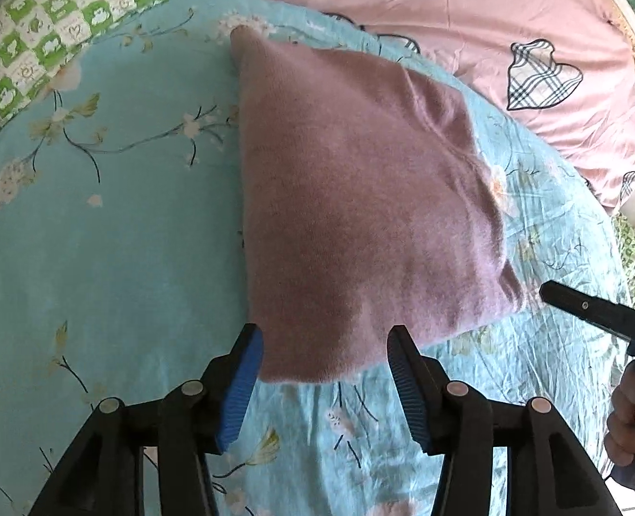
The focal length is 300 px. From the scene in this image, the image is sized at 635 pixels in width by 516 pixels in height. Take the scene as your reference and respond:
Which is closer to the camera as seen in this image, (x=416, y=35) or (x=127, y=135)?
(x=127, y=135)

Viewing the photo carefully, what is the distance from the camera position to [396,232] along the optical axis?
170 millimetres

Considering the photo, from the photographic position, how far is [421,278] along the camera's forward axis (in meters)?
0.180

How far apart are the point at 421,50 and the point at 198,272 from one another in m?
0.453

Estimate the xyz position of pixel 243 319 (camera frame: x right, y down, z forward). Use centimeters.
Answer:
(-4.7, 3.8, 18.1)

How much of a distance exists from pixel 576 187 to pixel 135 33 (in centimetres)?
83.1

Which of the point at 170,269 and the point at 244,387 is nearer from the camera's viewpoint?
the point at 244,387

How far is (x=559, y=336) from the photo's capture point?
28.7cm

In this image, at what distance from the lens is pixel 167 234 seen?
18.4 cm

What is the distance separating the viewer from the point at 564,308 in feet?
0.531

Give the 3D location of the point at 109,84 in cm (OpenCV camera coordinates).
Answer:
(-20.6, -16.8, 20.1)

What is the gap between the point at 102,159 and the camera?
0.182m

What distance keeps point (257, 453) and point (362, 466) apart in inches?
2.78

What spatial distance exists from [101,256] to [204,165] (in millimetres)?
105

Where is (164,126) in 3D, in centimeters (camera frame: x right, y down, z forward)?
(-13.2, -11.2, 21.2)

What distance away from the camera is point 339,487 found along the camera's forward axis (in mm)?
150

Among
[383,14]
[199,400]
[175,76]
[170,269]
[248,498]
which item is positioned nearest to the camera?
[199,400]

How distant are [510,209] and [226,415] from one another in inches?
16.85

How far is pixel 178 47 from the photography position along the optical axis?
23.2cm

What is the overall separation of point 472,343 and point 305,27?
0.411m

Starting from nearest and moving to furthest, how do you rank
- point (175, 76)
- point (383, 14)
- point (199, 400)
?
point (199, 400), point (175, 76), point (383, 14)

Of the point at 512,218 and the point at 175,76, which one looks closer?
the point at 175,76

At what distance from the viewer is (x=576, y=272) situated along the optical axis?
0.362 m
